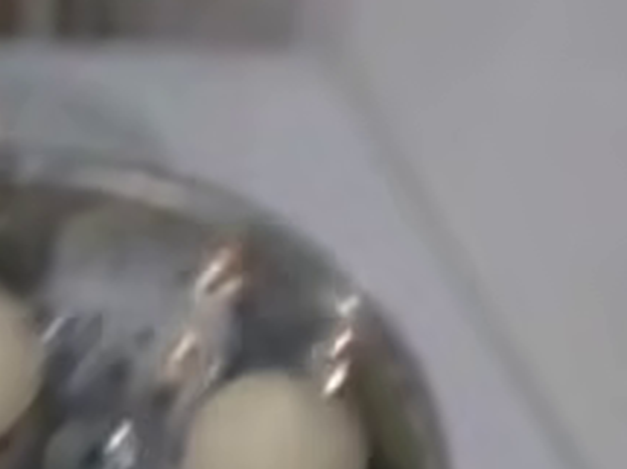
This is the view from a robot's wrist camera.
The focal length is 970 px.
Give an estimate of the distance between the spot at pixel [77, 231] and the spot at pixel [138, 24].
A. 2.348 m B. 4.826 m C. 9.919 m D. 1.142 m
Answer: D. 1.142 m
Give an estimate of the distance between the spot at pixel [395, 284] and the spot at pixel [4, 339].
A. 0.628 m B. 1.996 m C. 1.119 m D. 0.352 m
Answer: D. 0.352 m
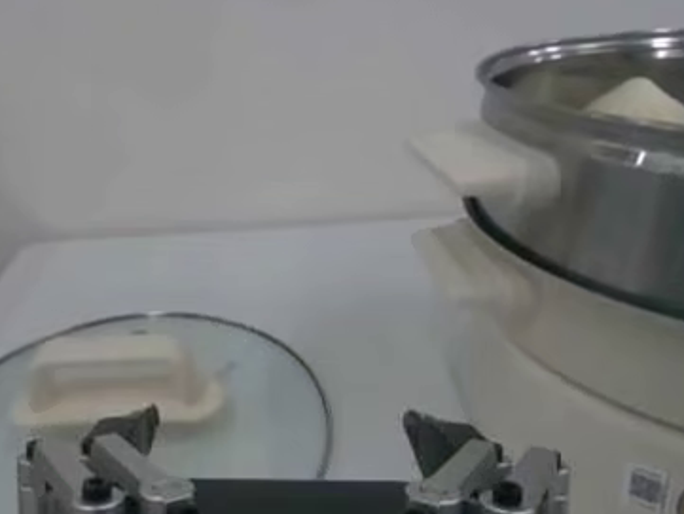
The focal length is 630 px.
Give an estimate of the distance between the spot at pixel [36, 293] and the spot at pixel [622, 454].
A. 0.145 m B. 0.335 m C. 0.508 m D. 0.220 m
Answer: C. 0.508 m
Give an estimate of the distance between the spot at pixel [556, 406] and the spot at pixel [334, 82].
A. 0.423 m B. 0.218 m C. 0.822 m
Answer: A. 0.423 m
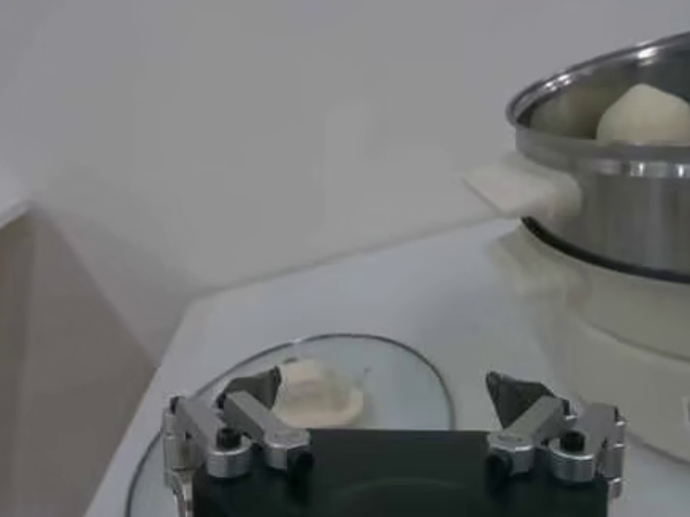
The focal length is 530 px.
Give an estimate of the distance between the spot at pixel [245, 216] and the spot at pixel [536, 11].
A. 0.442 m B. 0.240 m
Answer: A. 0.442 m
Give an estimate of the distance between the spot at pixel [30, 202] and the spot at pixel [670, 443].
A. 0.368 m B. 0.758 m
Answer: B. 0.758 m
